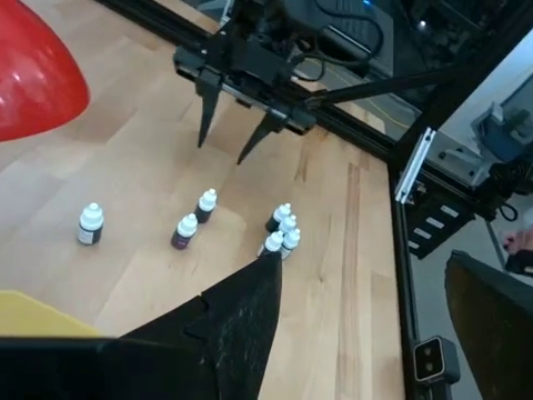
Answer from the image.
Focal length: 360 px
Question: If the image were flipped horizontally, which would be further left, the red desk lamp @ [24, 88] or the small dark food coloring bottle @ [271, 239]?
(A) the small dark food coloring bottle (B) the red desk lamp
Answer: (A)

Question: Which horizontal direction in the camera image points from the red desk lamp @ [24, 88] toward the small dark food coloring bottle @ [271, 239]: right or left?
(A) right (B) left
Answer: (A)

